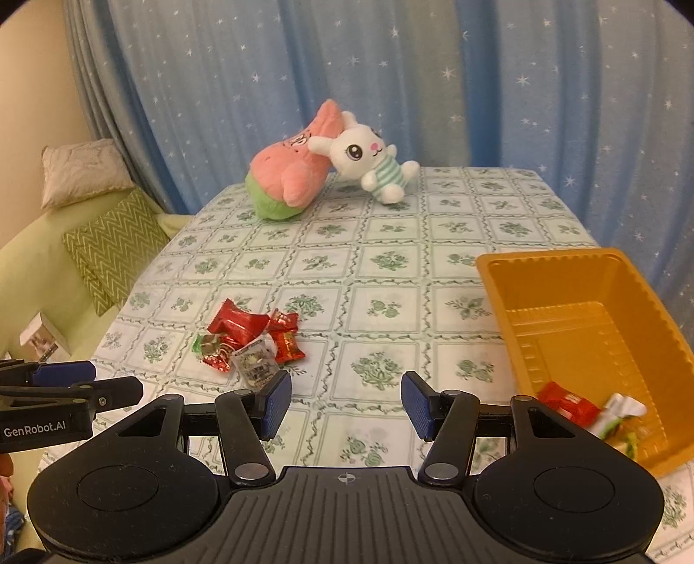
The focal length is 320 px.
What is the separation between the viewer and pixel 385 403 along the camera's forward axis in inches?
11.64

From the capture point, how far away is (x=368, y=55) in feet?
2.092

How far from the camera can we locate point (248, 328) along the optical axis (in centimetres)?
37.5

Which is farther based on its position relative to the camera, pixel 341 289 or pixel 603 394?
pixel 341 289

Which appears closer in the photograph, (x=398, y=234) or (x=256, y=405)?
(x=256, y=405)

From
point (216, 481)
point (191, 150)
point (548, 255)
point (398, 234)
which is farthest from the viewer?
point (191, 150)

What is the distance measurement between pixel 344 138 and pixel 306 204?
138 mm

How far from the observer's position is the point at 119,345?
0.406m

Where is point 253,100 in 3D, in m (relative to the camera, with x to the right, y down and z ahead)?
(-0.280, -0.606, 0.823)

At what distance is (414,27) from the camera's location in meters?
0.507

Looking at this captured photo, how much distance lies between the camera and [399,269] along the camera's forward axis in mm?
430

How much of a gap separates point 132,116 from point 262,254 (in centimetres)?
116.0

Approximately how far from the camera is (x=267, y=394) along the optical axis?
101 millimetres

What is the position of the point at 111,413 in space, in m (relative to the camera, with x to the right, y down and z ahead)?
(-0.299, 0.145, 0.319)

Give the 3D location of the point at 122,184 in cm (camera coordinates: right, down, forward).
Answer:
(-95.6, -49.8, 108.6)

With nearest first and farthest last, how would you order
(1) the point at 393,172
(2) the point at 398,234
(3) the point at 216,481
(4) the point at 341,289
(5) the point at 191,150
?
(3) the point at 216,481, (4) the point at 341,289, (2) the point at 398,234, (1) the point at 393,172, (5) the point at 191,150

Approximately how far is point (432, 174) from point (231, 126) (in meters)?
0.687

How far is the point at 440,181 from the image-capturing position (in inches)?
24.89

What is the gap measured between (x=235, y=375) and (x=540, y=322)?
35.7 centimetres

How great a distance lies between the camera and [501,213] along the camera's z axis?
507 mm

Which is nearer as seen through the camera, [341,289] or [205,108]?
[341,289]

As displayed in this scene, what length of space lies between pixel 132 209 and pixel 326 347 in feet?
3.905

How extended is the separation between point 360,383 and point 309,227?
326 millimetres
